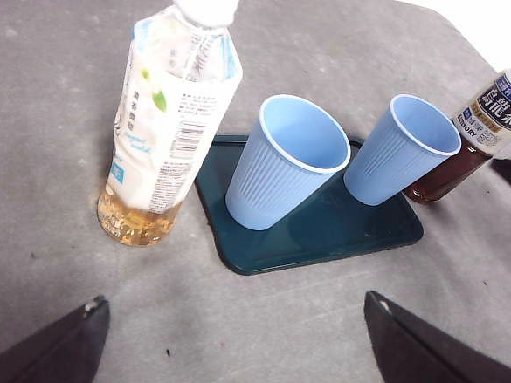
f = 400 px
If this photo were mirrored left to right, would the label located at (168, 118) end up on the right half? yes
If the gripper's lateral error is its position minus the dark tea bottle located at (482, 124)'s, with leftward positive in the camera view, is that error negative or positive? positive
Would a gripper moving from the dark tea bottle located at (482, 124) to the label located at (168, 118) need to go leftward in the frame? yes
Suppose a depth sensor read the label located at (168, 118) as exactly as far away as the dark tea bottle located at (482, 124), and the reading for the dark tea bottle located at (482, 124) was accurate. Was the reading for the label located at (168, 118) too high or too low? too high
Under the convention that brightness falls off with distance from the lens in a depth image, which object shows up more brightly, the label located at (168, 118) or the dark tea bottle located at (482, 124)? the label
